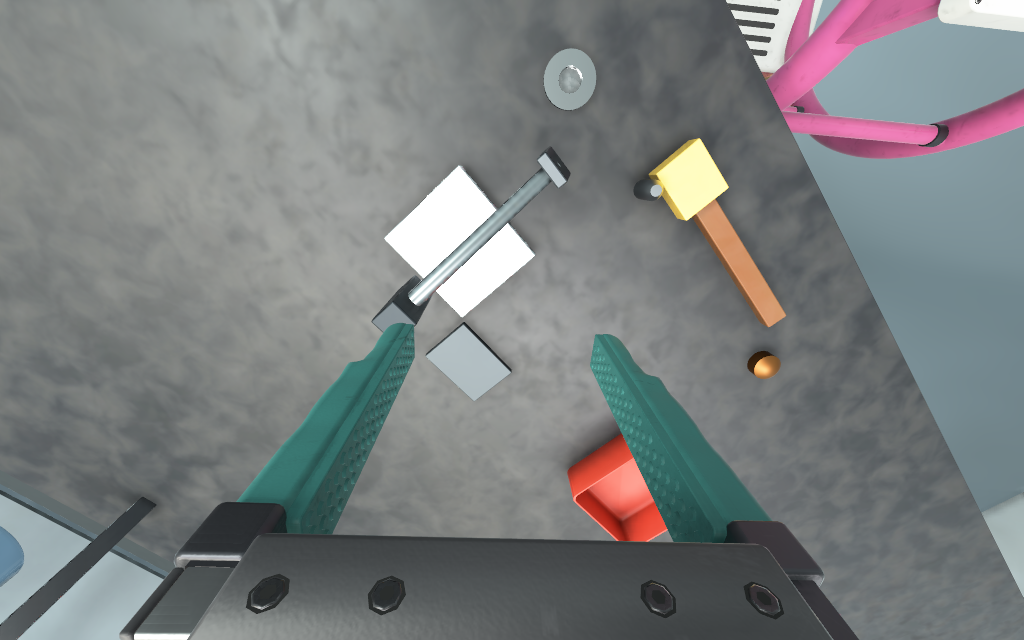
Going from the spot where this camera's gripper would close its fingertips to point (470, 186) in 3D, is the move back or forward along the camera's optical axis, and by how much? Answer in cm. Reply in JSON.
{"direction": "forward", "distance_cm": 23.2}

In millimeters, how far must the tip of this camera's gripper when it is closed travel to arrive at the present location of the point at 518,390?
357

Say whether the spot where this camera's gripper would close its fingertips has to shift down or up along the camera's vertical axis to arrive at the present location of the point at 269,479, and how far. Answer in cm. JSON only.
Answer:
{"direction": "down", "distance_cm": 2.2}

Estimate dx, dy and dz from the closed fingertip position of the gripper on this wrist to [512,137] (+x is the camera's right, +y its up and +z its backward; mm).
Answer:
(4, 210, -230)

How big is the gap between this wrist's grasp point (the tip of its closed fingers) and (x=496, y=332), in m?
0.313

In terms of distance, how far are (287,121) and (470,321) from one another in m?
0.292

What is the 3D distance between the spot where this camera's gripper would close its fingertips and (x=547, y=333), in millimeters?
320

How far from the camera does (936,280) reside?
4.740 ft

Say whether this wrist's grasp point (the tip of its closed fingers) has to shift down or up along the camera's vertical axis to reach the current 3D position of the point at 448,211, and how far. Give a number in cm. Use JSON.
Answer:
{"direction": "up", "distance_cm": 13.3}

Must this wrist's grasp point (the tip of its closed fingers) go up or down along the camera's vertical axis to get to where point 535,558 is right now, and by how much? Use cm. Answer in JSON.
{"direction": "down", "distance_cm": 2.4}

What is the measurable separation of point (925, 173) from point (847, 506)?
54.96 inches

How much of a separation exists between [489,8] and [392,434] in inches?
20.63

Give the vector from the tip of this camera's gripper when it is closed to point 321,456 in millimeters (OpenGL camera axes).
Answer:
(-41, -20, 83)

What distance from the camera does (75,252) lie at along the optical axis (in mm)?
425

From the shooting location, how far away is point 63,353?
47.0cm

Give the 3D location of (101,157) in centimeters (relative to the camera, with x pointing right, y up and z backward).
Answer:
(-43.7, 17.3, -39.0)

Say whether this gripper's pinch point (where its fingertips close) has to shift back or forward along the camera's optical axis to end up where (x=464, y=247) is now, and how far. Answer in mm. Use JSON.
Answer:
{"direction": "forward", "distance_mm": 168}

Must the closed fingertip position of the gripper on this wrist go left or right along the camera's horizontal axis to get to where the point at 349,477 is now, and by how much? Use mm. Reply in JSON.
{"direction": "left", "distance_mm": 38}

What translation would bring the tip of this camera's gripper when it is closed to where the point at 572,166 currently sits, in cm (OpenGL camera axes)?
(7.1, 18.3, -24.2)

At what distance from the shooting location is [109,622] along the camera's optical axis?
1422mm
